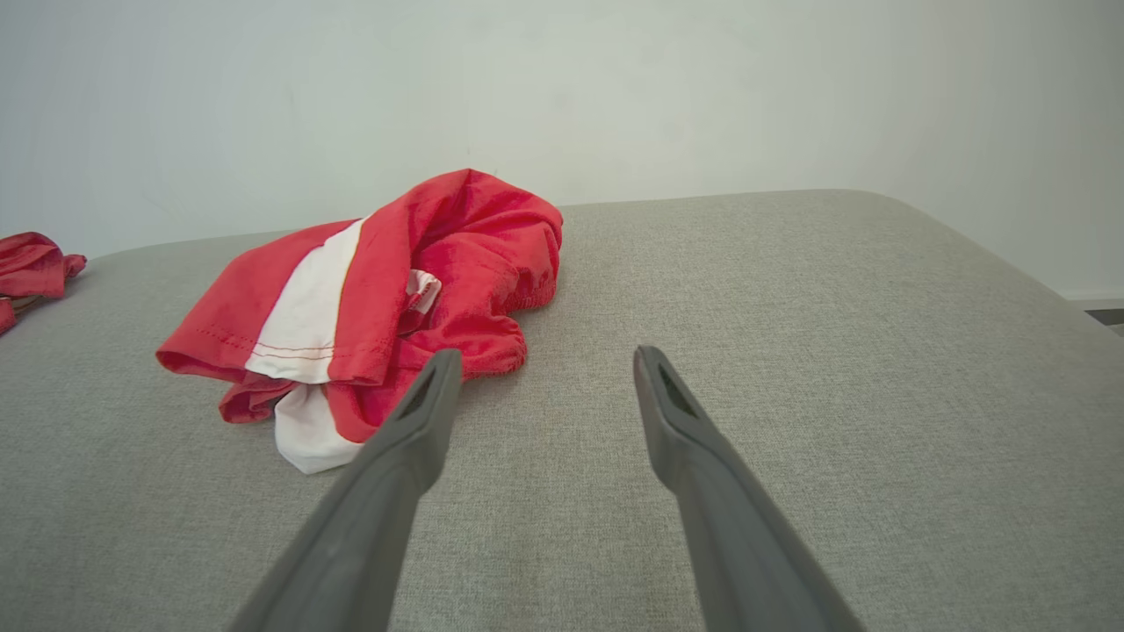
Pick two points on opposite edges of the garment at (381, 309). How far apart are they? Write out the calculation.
Physical size ≈ 22.4 cm
Edges: (223, 398), (557, 212)
Size in the image = √((557 - 223)² + (398 - 212)²) = 382 px
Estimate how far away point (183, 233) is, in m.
0.73
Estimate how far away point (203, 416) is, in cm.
25.4
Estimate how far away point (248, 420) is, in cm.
24.0
